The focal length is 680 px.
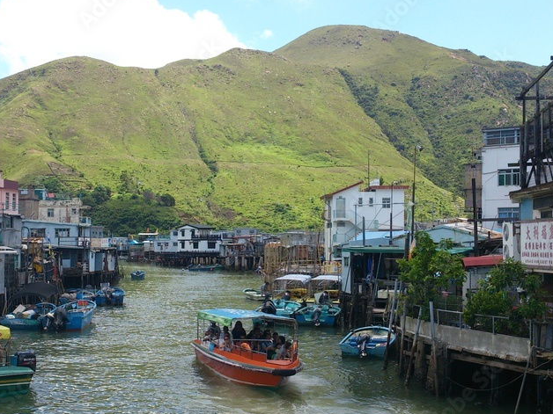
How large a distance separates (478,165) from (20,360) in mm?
40333

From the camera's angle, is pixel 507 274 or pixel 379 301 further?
pixel 379 301

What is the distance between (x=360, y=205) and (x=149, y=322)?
102 feet

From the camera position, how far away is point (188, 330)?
132 ft

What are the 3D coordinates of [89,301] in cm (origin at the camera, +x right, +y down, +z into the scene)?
(-1242, 632, 4448)

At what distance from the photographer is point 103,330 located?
4005cm

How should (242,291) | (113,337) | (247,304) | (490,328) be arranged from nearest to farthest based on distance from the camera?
(490,328), (113,337), (247,304), (242,291)

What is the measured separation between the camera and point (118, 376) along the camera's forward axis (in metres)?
27.3

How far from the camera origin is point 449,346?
936 inches

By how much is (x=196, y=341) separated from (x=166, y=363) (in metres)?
1.73

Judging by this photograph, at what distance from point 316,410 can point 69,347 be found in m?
15.9

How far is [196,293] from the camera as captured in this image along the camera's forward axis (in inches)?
2522

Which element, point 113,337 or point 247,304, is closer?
point 113,337

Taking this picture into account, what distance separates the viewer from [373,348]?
3165 centimetres

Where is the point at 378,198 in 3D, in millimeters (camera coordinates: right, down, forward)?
(10051, -855, 69145)

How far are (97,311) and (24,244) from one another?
33.0 feet

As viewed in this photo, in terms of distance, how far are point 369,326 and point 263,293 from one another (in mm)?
24549

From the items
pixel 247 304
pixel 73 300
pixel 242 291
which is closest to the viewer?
pixel 73 300

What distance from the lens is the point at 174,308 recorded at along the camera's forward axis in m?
51.6

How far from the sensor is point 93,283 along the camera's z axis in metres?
69.6

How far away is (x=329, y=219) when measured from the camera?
71736mm

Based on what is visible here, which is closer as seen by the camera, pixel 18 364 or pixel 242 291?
pixel 18 364

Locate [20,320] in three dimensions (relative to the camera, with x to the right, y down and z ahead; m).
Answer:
(-14.72, 6.55, 38.23)
